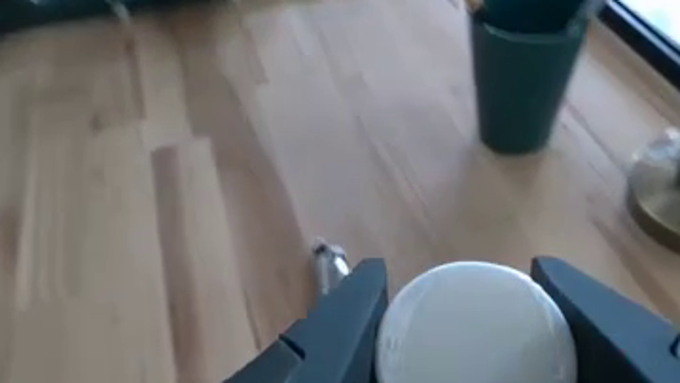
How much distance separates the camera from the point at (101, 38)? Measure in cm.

59.5 cm.

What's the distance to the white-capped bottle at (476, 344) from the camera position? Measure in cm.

8.0 cm.

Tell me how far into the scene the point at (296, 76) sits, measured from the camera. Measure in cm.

52.5 cm.

